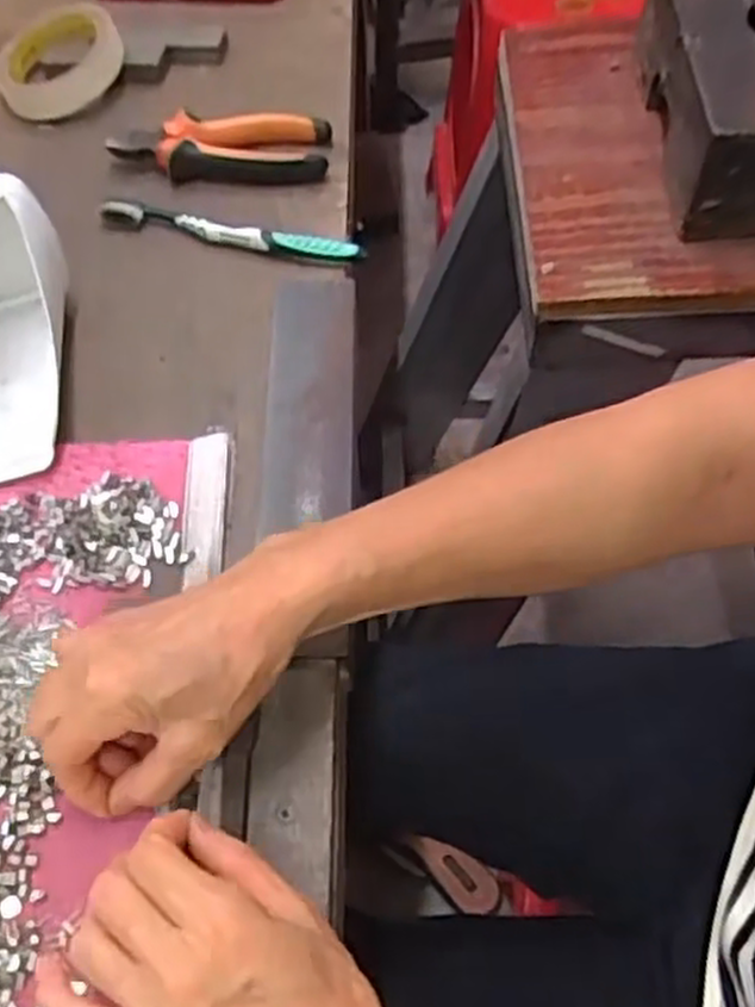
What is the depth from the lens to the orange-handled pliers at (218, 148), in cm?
61.9
